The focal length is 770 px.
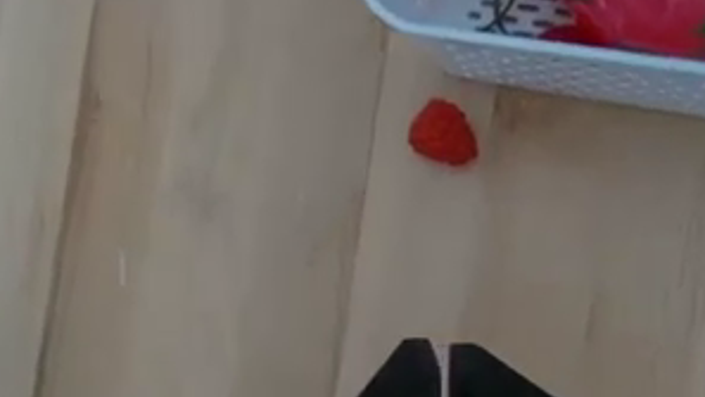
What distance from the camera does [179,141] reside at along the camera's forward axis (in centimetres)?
34.0

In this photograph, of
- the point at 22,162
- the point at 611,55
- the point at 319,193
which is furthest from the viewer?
the point at 22,162

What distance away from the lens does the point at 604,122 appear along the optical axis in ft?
0.972

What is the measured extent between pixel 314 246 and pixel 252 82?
7.6 centimetres

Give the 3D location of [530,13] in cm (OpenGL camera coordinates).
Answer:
(7.1, 7.4, -31.2)

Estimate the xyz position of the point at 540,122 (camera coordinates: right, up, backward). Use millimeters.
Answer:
(73, 29, -302)

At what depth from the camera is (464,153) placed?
30.1cm

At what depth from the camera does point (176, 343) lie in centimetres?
32.9

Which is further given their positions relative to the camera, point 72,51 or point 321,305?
point 72,51

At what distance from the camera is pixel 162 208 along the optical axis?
1.110ft

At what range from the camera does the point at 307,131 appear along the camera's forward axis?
1.069ft

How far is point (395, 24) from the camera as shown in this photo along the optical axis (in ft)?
0.755

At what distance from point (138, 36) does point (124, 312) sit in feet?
0.403

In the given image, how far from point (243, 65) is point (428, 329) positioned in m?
0.138

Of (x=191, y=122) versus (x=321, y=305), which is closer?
(x=321, y=305)

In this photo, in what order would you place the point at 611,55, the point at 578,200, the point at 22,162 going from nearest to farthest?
the point at 611,55 < the point at 578,200 < the point at 22,162

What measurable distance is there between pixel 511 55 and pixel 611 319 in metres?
0.114

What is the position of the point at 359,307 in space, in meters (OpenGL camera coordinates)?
(0.003, -0.045, -0.312)

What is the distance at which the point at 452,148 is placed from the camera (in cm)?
30.0

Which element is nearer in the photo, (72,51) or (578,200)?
(578,200)

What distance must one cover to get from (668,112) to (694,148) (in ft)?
0.055

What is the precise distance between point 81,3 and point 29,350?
16.0cm

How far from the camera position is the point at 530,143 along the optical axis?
0.992 ft
